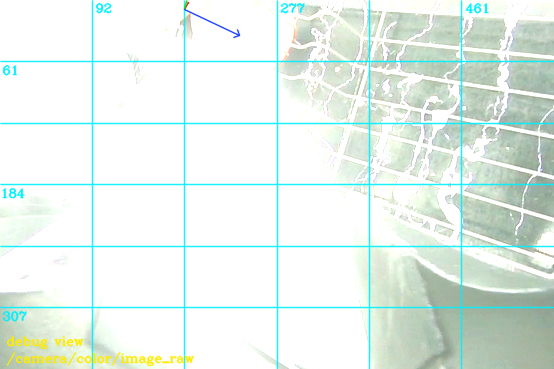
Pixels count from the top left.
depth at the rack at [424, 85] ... 37.4 centimetres
